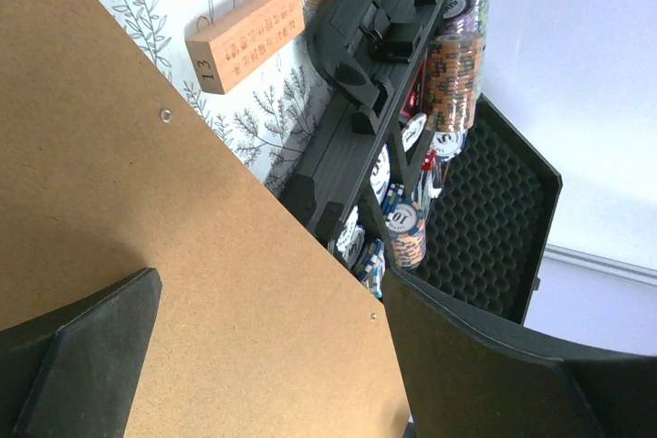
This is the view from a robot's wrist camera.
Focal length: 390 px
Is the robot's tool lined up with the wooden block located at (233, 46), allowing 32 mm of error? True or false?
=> false
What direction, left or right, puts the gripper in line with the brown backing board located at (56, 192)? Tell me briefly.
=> Left.
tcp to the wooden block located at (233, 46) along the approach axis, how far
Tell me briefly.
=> Approx. 93 mm.
